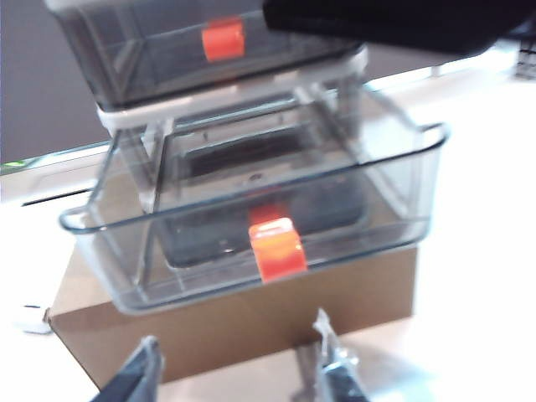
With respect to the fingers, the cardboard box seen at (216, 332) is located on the left.
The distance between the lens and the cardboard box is 257mm.
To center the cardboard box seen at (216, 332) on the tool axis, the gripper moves 31mm to the left and 122mm down.
